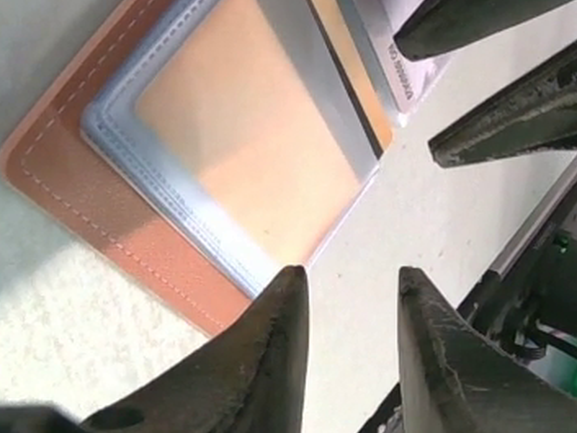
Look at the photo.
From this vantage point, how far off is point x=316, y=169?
7.6 in
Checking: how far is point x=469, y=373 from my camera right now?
3.4 in
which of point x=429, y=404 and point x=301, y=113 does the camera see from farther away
point x=301, y=113
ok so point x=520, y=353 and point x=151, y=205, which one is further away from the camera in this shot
point x=520, y=353
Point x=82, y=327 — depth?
6.2 in
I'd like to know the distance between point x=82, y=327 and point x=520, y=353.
13.1 in
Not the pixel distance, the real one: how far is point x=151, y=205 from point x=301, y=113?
1.8 in
